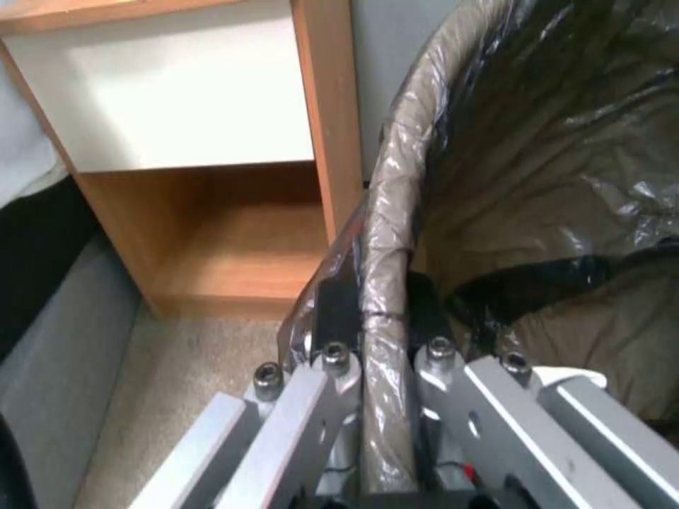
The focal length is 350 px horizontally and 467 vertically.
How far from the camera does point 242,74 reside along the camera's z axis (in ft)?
1.233

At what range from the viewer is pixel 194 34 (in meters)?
0.359

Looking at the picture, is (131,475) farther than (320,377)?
Yes

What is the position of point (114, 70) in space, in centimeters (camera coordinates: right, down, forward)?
(-26.0, -16.5, 40.2)

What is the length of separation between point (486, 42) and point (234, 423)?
125mm

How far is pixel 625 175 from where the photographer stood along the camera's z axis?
20.1 centimetres

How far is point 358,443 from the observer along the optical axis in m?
0.099

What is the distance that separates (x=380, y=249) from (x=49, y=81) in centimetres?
51.5

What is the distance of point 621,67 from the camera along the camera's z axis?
168mm

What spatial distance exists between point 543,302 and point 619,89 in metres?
0.105

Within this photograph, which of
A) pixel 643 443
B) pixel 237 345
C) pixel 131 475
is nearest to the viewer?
pixel 643 443

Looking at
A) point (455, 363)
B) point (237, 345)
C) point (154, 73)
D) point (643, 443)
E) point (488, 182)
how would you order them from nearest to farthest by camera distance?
1. point (643, 443)
2. point (455, 363)
3. point (488, 182)
4. point (154, 73)
5. point (237, 345)

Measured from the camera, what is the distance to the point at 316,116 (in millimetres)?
399

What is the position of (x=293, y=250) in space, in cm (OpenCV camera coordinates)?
(-8.0, -1.0, 65.5)

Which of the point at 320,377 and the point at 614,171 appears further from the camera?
the point at 614,171

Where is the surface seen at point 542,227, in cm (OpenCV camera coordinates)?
(13.4, -1.5, 22.3)

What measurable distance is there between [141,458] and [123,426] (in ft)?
0.217

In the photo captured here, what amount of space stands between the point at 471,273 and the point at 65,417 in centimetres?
59.1

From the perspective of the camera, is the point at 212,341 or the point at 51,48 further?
the point at 212,341

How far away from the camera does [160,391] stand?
0.594 meters

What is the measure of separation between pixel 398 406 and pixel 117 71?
1.493ft

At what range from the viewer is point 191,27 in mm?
356

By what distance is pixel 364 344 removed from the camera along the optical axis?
0.346 feet
